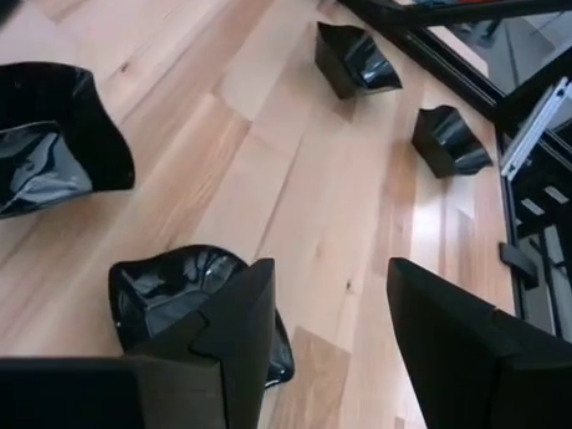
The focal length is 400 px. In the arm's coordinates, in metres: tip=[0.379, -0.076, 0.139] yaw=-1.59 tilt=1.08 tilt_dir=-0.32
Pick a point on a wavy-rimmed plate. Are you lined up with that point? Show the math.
Wavy-rimmed plate: pixel (184, 299)
Where the gripper would land, going straight down: (182, 394)
Offset right in the picture ≈ -0.013 m
Offset up in the picture ≈ 0.041 m
Picture right, in the arm's axes = (cos(yaw), sin(yaw)) = (cos(-1.59), sin(-1.59)) = (-0.019, -1.000)
Picture up, in the arm's axes = (-sin(yaw), cos(yaw)) = (1.000, -0.019)
Move = offset right × picture right + offset up × picture up = -0.013 × (-0.019, -1.000) + 0.041 × (1.000, -0.019) = (0.041, 0.012) m
New position = tip + move = (0.379, -0.076) + (0.041, 0.012) = (0.420, -0.064) m
Distance to move = √(0.041² + 0.012²) = 0.043 m
Lined up (within 0.02 m)? 0.043 ≥ 0.02, so no
